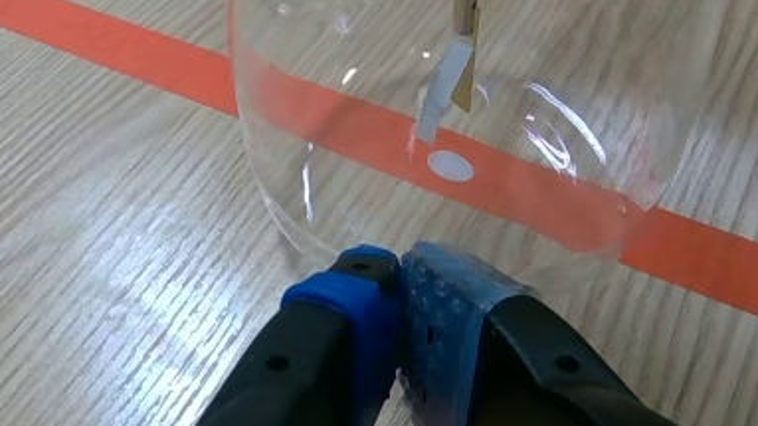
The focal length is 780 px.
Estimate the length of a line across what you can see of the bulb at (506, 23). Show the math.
True size ≈ 14.3 cm
Opposite edges: (230, 23), (717, 23)
Apparent size = 717 - 230 = 487 px
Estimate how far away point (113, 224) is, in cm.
19.1
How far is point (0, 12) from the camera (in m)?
0.248
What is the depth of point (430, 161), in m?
0.195
